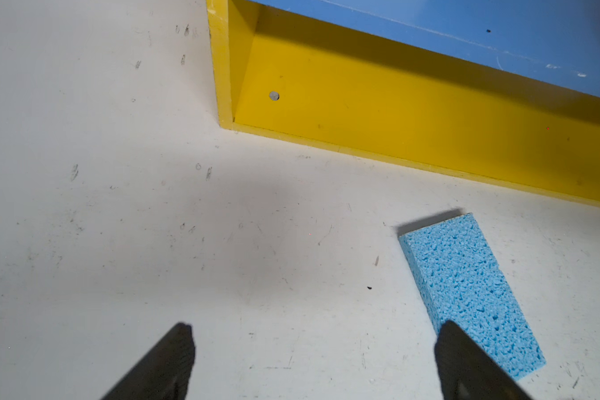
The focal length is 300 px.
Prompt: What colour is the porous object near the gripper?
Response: Light blue

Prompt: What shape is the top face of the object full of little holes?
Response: Rectangular

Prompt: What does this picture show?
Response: A light blue sponge lies on a scuffed white surface near a blue and yellow piece that looks like a shelf, with two dark gripper fingers at the bottom edge.

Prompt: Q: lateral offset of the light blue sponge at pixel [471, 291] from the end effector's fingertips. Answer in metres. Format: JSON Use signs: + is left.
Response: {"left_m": -0.130}

